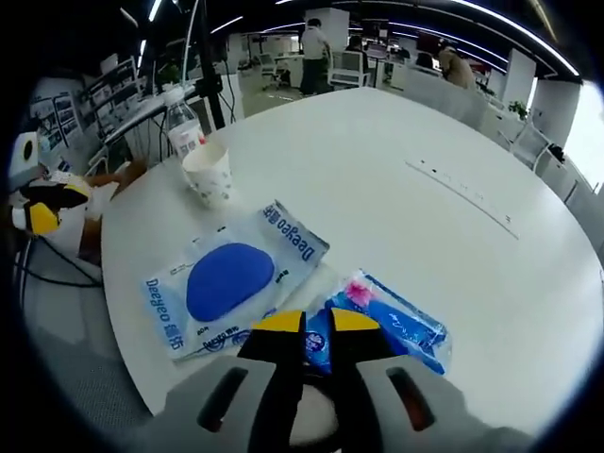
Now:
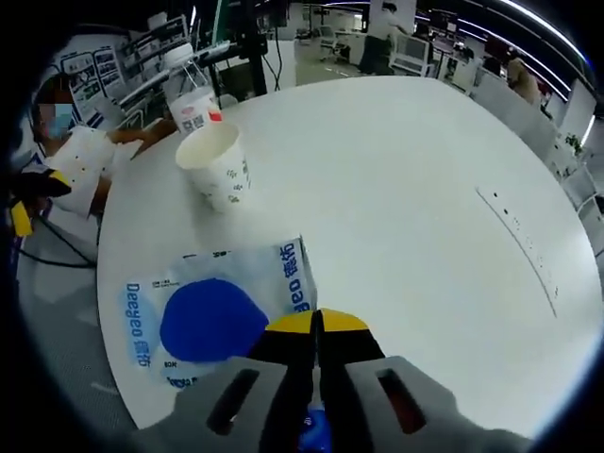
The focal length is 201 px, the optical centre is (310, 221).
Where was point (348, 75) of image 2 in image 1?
[292, 99]
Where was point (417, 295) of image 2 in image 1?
[367, 230]
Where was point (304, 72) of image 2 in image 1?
[250, 102]
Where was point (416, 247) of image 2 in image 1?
[358, 203]
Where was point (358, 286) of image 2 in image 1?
[322, 231]
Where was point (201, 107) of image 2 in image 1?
[193, 134]
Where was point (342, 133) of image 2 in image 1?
[292, 145]
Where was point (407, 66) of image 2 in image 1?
[344, 80]
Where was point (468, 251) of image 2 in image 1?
[402, 199]
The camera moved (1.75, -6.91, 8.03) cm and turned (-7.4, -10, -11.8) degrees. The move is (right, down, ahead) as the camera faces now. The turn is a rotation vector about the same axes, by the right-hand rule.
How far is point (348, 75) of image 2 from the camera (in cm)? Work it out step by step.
Match in image 1: (292, 99)
Lens distortion: too large to triangulate
Depth by eye ≈ 262.9 cm
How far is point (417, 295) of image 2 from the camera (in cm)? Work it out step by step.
Match in image 1: (367, 230)
Lens distortion: too large to triangulate
Depth by eye ≈ 15.7 cm
